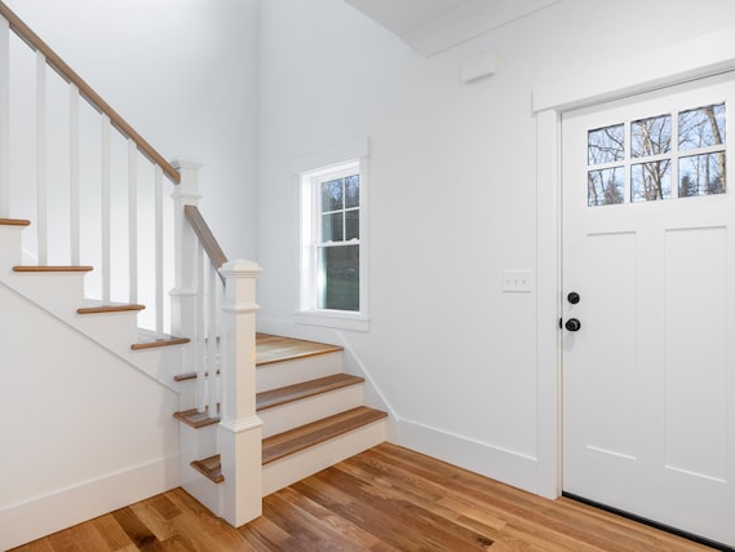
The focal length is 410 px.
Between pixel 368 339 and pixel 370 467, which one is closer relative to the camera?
pixel 370 467

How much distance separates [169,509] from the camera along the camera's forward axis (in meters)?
2.07

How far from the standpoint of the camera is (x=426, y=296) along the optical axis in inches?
106

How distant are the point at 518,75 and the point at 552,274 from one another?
1105mm

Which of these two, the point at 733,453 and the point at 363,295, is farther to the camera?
the point at 363,295

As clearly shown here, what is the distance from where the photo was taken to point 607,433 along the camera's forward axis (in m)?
1.98

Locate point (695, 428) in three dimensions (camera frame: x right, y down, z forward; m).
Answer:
(1.44, 0.67, 1.74)

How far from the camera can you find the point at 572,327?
2066 millimetres

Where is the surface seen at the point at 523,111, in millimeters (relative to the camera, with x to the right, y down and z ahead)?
(853, -893, 2202)

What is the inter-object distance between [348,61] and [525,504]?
3.21 metres

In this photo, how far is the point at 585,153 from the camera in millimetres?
2036

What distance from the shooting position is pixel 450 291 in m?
2.56

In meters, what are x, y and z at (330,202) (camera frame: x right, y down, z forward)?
(-0.32, -0.65, 3.63)

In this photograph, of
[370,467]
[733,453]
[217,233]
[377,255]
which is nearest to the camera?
[733,453]

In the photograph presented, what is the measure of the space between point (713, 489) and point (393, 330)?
73.0 inches

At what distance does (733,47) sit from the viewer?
5.18ft

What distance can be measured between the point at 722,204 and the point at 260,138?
3718mm

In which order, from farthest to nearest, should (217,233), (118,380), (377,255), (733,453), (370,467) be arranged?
(217,233) > (377,255) > (370,467) > (118,380) > (733,453)

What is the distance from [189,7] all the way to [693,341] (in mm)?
4564

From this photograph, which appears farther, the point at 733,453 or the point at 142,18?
the point at 142,18

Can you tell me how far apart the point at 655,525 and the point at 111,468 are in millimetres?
2589

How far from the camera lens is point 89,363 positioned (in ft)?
6.60

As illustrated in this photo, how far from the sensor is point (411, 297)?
9.15ft
